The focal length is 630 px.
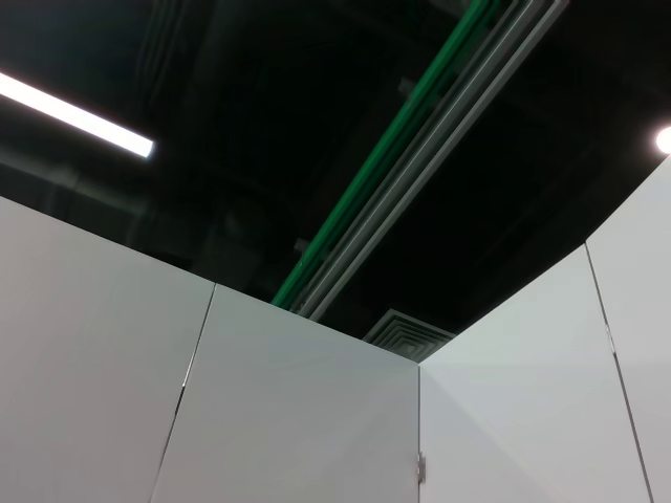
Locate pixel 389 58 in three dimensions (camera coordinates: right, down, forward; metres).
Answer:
(0.173, -0.719, 2.345)

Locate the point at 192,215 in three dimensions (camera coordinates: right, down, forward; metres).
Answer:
(-0.689, -0.175, 2.920)

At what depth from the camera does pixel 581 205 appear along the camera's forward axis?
2574 millimetres

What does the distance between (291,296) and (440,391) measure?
195.7cm

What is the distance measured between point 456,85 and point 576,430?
1.598 m

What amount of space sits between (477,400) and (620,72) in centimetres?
168.0

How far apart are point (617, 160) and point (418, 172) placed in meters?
0.768

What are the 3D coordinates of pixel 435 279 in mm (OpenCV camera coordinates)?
(428, 119, 2907)

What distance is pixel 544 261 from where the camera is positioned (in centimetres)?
278.1

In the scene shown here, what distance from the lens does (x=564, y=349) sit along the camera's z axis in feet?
2.795

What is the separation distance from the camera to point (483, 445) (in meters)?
0.903

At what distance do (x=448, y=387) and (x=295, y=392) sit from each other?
258 millimetres

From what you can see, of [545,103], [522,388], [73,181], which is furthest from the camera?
[73,181]

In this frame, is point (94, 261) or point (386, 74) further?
point (386, 74)

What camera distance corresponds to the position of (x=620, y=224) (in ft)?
2.801

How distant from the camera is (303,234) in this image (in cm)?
294.0

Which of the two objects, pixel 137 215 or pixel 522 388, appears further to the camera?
pixel 137 215

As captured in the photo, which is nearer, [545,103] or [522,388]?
[522,388]

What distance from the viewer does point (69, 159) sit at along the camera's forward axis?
2750mm

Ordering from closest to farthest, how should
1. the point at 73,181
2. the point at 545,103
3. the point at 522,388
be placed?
the point at 522,388
the point at 545,103
the point at 73,181

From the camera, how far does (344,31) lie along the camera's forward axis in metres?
2.291

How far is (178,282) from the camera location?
3.195ft

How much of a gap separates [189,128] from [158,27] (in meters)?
0.420
